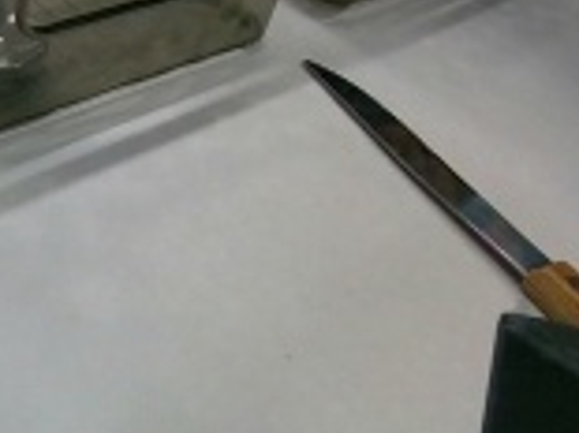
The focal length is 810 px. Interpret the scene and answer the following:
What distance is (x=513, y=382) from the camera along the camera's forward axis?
97 millimetres

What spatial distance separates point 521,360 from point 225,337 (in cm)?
10.9

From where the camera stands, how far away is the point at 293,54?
0.302 metres

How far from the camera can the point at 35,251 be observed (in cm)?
19.4

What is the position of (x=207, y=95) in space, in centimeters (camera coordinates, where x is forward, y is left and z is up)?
(26.7, 2.7, 3.9)

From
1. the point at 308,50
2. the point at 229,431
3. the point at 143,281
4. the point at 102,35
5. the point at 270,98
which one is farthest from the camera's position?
the point at 308,50

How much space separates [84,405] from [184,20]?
5.15 inches

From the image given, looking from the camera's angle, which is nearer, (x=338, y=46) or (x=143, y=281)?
(x=143, y=281)

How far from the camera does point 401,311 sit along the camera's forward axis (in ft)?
0.739

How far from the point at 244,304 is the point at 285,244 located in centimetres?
2.8

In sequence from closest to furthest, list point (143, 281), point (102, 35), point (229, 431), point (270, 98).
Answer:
point (229, 431), point (143, 281), point (102, 35), point (270, 98)

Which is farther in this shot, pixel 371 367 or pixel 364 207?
pixel 364 207

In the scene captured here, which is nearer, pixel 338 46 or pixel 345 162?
pixel 345 162

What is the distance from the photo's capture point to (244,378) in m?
0.190

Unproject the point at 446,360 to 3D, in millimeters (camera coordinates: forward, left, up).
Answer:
(217, -39, -37)

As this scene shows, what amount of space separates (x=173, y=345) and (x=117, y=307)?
0.65 inches

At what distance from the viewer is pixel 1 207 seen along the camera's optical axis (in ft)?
0.659

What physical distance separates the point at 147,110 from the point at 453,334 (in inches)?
4.35

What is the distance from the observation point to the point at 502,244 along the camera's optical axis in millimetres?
253

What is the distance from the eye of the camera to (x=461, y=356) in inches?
8.70

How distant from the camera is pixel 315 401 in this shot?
0.631 ft

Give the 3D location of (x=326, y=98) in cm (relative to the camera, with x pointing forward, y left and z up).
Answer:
(28.9, -1.1, 3.9)

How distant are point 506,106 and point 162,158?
0.476 ft
